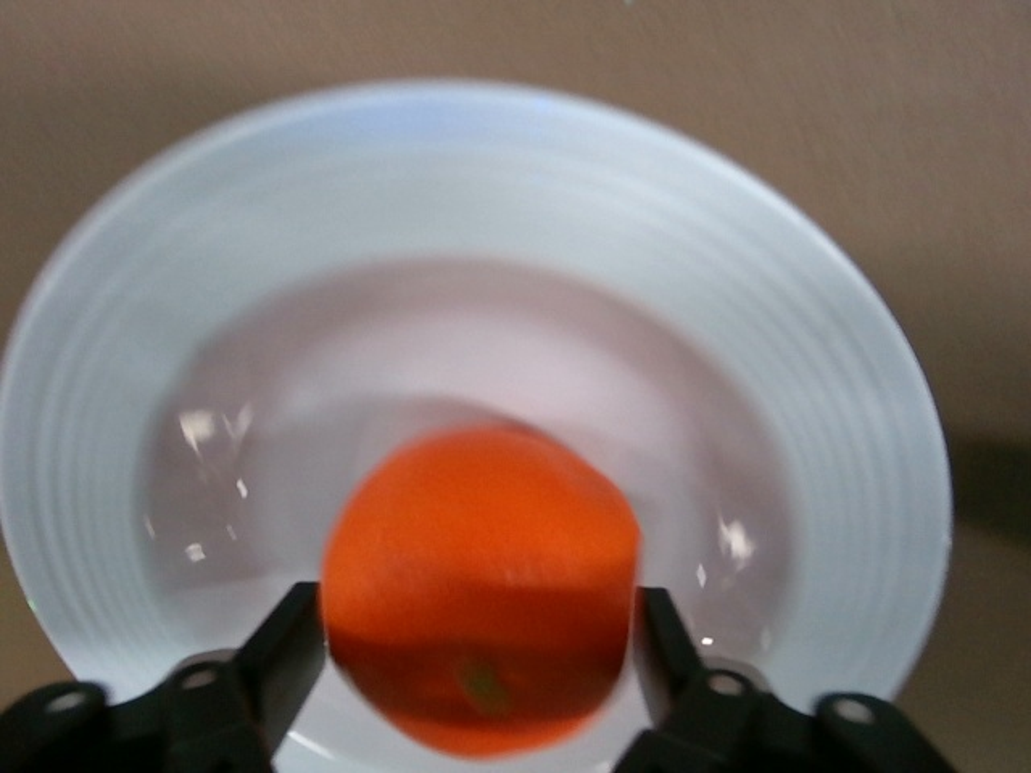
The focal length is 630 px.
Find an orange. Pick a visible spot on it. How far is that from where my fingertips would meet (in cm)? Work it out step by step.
Where the fingertips would meet: at (481, 629), depth ≈ 16.4 cm
Orange: at (480, 586), depth ≈ 13.2 cm
Forward = object depth − fingertip depth = 13.2 − 16.4 = -3.2 cm
Right of the fingertips ≈ 0.2 cm
Down from the fingertips ≈ -2.1 cm
Total distance = √(forward² + right² + down²) = √((-3.2)² + 0.2² + (-2.1)²) = 3.8 cm
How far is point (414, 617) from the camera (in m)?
0.134
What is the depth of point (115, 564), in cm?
16.0
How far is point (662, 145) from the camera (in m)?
0.112
